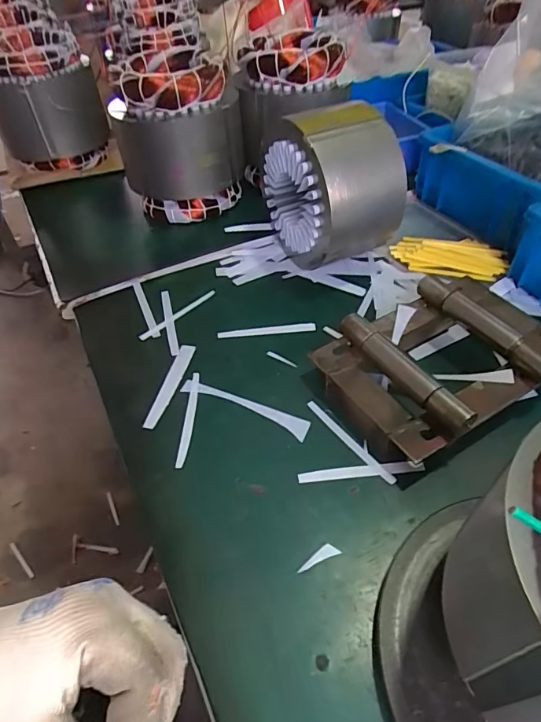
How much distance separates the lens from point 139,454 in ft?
1.232

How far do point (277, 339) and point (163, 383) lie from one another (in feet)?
0.393

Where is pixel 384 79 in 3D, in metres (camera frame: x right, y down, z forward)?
(0.172, -0.426, 0.701)

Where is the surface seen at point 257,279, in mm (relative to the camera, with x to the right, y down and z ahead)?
(-15, -92, 524)

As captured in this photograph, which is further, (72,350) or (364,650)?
(72,350)

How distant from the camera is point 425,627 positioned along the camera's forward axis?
0.280m

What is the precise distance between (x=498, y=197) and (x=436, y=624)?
1.432 feet

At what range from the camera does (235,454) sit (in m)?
0.373

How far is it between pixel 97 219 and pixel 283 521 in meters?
0.490

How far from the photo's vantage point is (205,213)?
58.7 centimetres

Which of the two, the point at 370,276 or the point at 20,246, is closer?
the point at 370,276

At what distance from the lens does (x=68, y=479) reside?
1.253 meters

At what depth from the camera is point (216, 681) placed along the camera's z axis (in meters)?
0.269

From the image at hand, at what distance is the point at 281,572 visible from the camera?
0.313 metres

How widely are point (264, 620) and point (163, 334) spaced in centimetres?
28.0

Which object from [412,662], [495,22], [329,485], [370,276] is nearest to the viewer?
[412,662]

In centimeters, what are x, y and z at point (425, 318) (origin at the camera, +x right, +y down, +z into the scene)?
(14.4, -4.0, 43.2)

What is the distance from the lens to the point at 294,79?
21.68 inches

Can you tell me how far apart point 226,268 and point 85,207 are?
263 mm

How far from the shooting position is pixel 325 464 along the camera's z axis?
1.194 feet

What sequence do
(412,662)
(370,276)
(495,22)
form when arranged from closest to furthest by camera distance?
(412,662), (370,276), (495,22)

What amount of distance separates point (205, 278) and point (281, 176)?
0.139 metres

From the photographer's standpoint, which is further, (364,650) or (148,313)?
(148,313)
